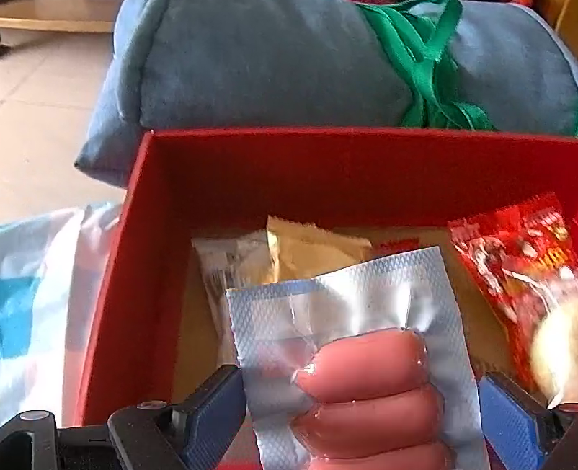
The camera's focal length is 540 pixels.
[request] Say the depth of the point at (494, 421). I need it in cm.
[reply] 12 cm.
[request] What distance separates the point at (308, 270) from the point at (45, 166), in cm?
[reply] 68 cm.
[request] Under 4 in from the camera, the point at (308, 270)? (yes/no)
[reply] No.
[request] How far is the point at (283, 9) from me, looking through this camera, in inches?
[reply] 14 in.
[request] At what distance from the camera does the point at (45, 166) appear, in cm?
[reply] 78 cm.
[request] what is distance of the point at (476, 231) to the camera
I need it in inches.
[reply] 11 in.
